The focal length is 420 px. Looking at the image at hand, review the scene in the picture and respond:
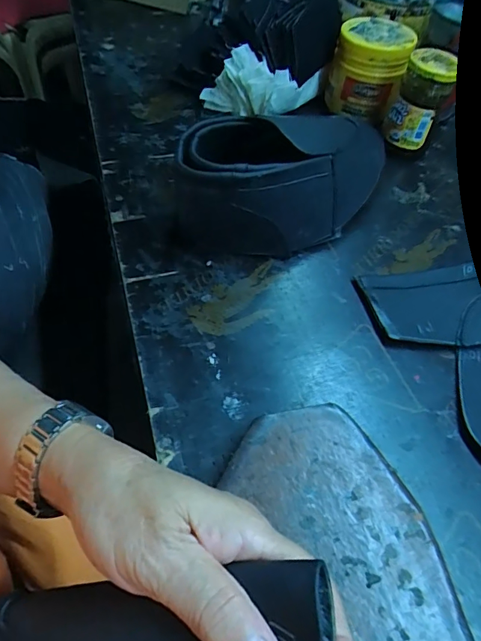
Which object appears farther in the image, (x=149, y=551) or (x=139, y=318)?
(x=139, y=318)

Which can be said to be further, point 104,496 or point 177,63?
point 177,63

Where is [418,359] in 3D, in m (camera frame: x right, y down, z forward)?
(0.158, 0.035, 0.375)

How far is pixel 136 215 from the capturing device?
447 millimetres

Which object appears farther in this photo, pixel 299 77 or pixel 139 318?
pixel 299 77

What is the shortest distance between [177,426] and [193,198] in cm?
19.3

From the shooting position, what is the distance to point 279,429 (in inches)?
12.12

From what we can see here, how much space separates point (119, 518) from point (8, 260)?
461mm

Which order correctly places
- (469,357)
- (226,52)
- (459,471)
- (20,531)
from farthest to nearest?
(226,52) > (469,357) > (459,471) > (20,531)

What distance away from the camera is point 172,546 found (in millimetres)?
164

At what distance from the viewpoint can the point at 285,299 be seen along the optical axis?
0.40m

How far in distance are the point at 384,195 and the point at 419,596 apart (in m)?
0.39

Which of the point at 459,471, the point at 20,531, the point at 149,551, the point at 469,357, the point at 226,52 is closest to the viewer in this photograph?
the point at 149,551

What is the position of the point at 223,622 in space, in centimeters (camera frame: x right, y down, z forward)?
(-0.6, 10.7, 15.0)

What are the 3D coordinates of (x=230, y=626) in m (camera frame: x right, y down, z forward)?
(-0.003, 0.108, 0.149)

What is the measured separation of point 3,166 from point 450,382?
0.61m

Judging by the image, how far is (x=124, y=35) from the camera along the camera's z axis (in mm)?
638

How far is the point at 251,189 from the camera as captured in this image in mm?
361

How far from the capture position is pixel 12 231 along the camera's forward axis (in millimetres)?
526

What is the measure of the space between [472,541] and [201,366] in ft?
0.77

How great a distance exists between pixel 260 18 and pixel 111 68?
231 millimetres

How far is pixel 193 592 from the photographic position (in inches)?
6.13

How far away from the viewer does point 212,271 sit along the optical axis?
412mm
